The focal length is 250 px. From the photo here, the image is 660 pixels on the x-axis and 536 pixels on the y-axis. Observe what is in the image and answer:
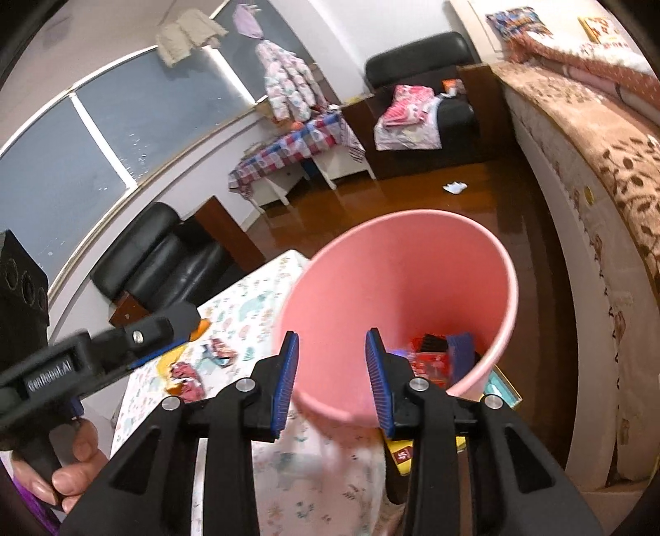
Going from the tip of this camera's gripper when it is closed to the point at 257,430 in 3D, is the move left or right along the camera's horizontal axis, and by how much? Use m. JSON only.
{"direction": "left", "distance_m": 0.023}

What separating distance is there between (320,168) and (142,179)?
1.39 meters

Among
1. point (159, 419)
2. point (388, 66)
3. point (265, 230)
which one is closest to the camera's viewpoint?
point (159, 419)

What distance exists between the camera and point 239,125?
2.09 meters

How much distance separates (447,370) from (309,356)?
0.17 meters

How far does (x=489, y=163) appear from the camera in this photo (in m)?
1.07

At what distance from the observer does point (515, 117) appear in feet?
2.43

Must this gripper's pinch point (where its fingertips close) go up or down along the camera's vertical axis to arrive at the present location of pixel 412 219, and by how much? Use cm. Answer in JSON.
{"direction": "up", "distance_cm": 9.3}

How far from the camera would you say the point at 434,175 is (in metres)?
1.26

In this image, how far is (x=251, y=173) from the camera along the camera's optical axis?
1957 millimetres

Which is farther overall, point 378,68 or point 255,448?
point 378,68

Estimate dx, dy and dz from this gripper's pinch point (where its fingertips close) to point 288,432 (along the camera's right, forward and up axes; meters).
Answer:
(-0.038, 0.057, -0.102)

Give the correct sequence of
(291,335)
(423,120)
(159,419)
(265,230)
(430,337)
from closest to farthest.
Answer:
(159,419) < (291,335) < (430,337) < (423,120) < (265,230)

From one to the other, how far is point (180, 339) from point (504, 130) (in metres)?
1.43

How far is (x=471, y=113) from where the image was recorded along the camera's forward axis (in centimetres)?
92.4

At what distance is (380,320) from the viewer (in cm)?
34.8

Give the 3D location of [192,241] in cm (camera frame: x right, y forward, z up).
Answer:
(-86.6, 141.1, 19.2)

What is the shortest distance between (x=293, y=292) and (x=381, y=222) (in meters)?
0.12

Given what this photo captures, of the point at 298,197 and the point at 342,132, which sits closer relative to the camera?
the point at 342,132

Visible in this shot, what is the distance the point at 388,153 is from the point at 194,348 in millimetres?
1391

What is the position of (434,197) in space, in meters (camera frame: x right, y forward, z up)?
(0.502, 1.135, 0.366)

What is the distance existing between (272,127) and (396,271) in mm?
2539

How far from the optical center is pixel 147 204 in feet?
4.85

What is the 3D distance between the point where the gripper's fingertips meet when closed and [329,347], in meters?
0.16

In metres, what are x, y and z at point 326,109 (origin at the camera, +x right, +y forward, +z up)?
(-0.043, 1.654, 1.239)

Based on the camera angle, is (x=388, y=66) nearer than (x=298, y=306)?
No

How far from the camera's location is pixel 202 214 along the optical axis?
3.922ft
